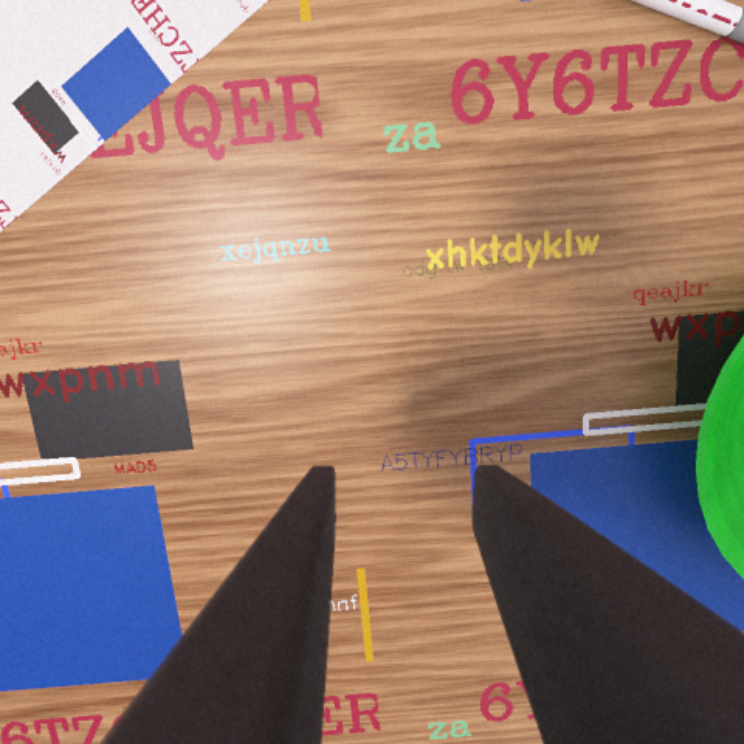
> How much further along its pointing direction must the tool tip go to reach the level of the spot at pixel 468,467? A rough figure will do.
9 cm
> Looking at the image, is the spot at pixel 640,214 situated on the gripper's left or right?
right
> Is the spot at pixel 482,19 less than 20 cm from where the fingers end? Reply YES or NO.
YES
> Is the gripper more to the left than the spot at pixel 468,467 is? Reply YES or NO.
YES
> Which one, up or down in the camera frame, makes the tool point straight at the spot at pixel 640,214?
up
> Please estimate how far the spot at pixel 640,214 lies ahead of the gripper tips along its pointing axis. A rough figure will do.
9 cm
